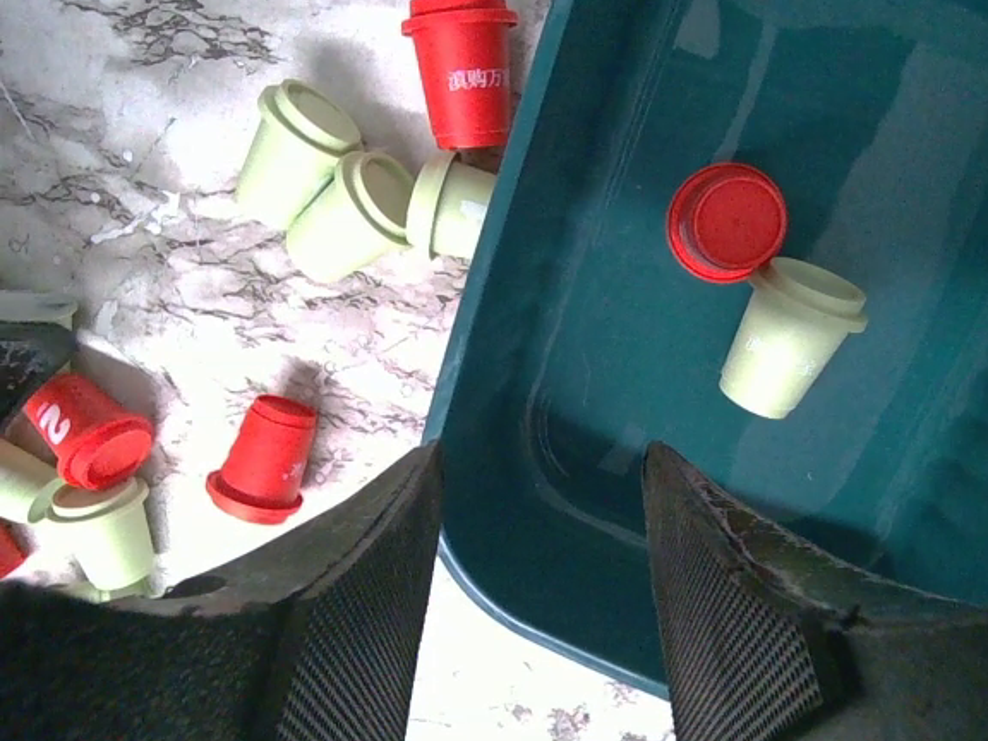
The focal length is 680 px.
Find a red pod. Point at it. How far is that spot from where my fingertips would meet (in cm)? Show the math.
Where the fingertips would meet: pixel (527, 464), depth ≈ 14.9 cm
Red pod: pixel (258, 482), depth ≈ 24.7 cm
Forward = object depth − fingertip depth = 24.7 − 14.9 = 9.8 cm
Right of the fingertips ≈ -10.3 cm
Down from the fingertips ≈ 1.9 cm
Straight-line distance = √(forward² + right² + down²) = √(9.8² + (-10.3)² + 1.9²) = 14.3 cm
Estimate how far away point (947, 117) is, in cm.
20.0
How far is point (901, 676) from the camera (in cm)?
4.6
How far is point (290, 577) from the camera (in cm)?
7.8
